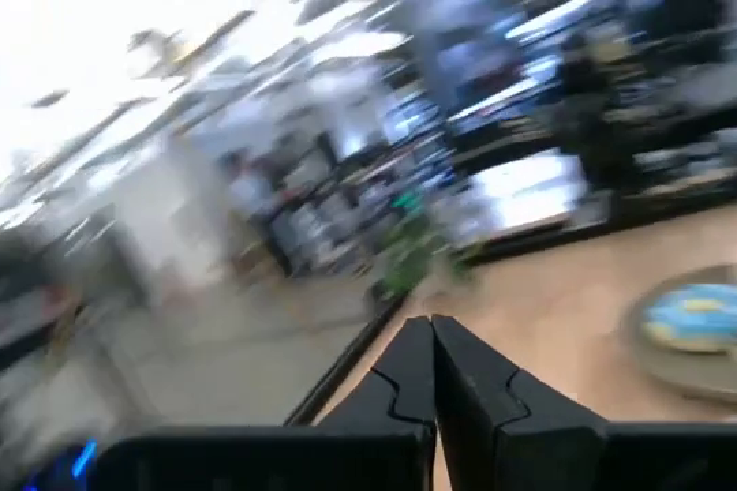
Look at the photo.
Query: How far do the fingertips need to slide left or right to match up with the blue sprinkled donut at <700, 315> in cm? No need to be exact.
Result: Best guess: 25 centimetres right.
Query: Given the gripper's current pointing direction, how far ahead of the fingertips is the blue sprinkled donut at <700, 315> in cm? No need to be exact.
Result: Around 23 centimetres forward.
